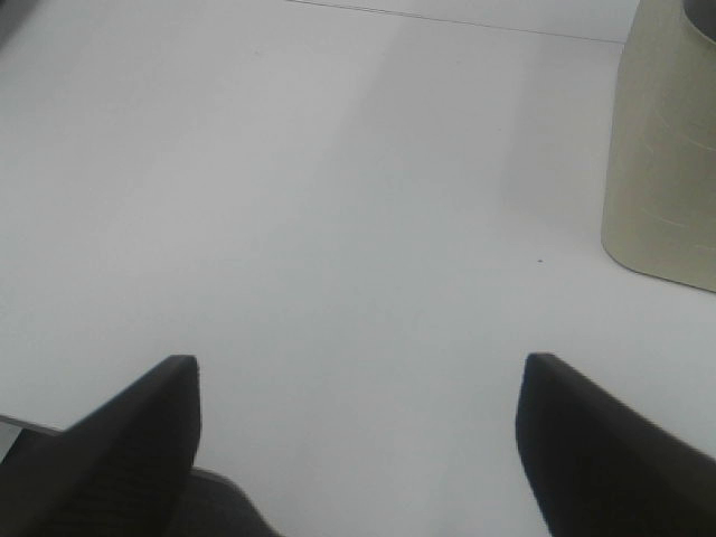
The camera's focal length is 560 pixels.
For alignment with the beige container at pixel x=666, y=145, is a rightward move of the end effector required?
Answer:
Yes
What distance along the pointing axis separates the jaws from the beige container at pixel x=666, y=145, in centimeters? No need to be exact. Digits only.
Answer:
26
